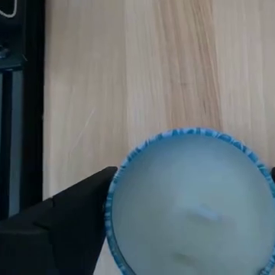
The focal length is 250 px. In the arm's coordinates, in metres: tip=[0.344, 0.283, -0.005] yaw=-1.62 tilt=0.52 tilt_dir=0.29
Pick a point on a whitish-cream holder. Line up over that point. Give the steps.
Whitish-cream holder: at (194, 205)
Going straight down, the gripper lands at: (198, 178)
Error right in the image ≈ -0.001 m
Error up in the image ≈ -0.010 m
Image right, in the arm's axes = (cos(yaw), sin(yaw)) = (cos(-1.62), sin(-1.62)) = (-0.049, -0.999)
Image up, in the arm's axes = (-sin(yaw), cos(yaw)) = (0.999, -0.049)
Move = error right · image right + error up · image up = -0.001 · (-0.049, -0.999) + (-0.010) · (0.999, -0.049) = (-0.010, 0.001) m
Target = tip + move = (0.344, 0.283) + (-0.010, 0.001) = (0.334, 0.284) m
Length of the move = √((-0.010)² + 0.001²) = 0.010 m
Lined up already (within 0.02 m)? 0.010 < 0.02, so yes
